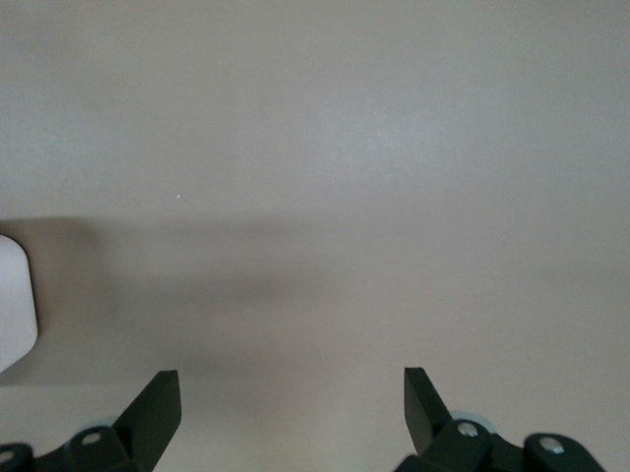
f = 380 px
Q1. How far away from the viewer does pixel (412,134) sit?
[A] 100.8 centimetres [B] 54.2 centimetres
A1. [B] 54.2 centimetres

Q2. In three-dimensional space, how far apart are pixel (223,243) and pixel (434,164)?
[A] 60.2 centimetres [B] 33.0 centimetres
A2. [B] 33.0 centimetres

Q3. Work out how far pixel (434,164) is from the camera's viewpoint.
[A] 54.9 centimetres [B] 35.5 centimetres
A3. [A] 54.9 centimetres

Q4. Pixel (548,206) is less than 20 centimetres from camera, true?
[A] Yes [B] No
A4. [B] No

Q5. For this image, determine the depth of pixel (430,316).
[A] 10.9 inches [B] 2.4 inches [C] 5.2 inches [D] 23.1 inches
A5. [D] 23.1 inches

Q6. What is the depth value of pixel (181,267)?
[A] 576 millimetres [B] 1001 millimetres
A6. [A] 576 millimetres

